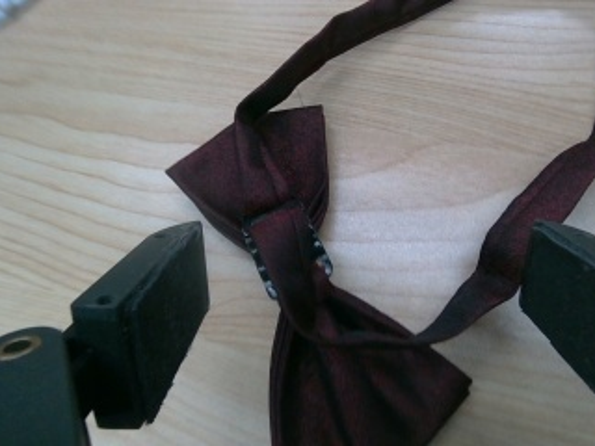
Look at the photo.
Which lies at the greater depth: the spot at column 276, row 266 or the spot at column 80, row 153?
spot at column 80, row 153
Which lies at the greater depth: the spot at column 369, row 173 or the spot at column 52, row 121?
spot at column 52, row 121
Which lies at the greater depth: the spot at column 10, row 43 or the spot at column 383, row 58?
spot at column 10, row 43
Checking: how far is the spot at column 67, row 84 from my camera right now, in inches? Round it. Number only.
8
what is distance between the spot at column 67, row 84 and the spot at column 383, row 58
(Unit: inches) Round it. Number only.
6
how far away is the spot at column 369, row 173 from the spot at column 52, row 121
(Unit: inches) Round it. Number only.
6
